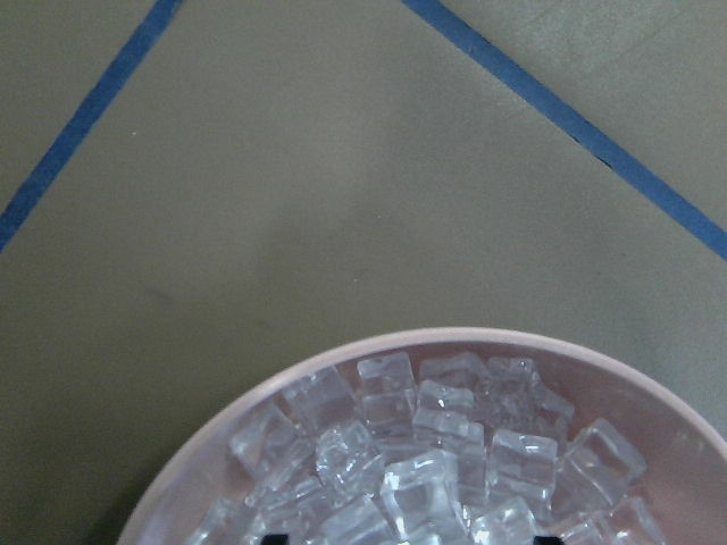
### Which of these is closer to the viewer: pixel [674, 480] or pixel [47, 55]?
Pixel [674, 480]

